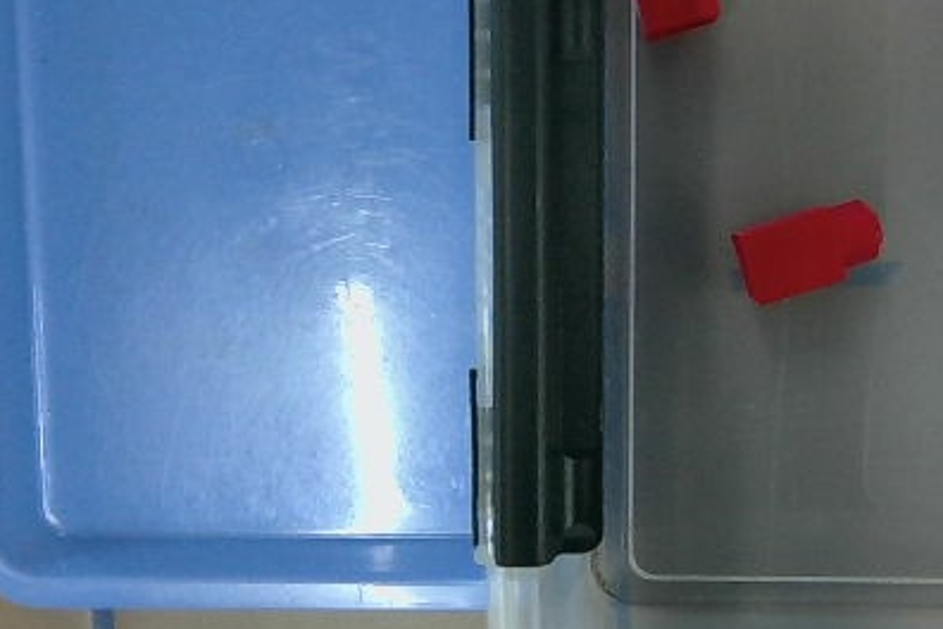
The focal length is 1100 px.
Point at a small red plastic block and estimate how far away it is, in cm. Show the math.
Pixel: (798, 253)
Endpoints: (740, 269), (882, 229)
Size in pixels = sqrt((882 - 740)^2 + (269 - 229)^2) = 148 px
Real size: about 6.1 cm
Distance from the camera = focal length * real size / size in pixels = 1100 * 6.1 / 148 = 45.3 cm
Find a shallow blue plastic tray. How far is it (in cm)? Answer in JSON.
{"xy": [201, 51], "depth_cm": 48.1}
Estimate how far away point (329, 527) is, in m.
0.499
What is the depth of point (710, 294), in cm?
48.1
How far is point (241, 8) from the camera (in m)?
0.479
